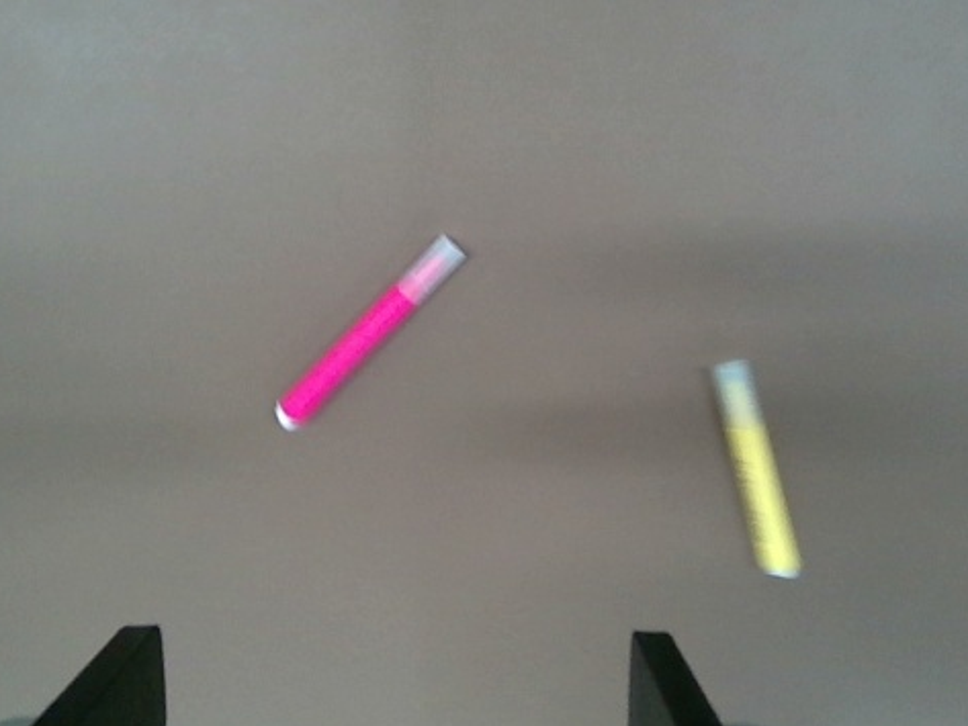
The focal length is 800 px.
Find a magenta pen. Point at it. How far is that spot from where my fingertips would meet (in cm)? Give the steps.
Where the fingertips would meet: at (405, 649), depth: about 16.4 cm
Magenta pen: at (369, 334), depth: about 41.7 cm
Ahead = object depth - fingertip depth = 41.7 - 16.4 = 25.3 cm
Right of the fingertips: about -3.5 cm
Down from the fingertips: about -7.4 cm
Total distance = sqrt(ahead^2 + right^2 + down^2) = sqrt(25.3^2 + (-3.5)^2 + (-7.4)^2) = 26.6 cm
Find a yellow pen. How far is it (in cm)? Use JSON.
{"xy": [754, 471], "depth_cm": 43.9}
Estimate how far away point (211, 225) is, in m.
0.408
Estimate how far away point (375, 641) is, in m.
0.481
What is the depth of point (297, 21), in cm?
37.9
